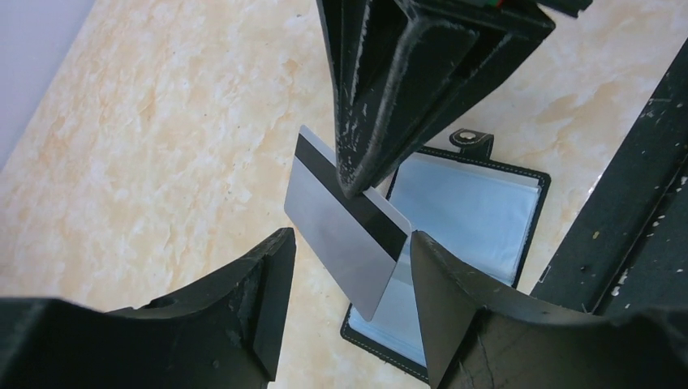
[request] Is the strip of image to the left of the card holder located at (469, 198) wider than the strip to its right?
[reply] Yes
[request] If the frame stays fixed, which way must the picture move to put the card holder located at (469, 198) in the centre, right or left?
[reply] Left
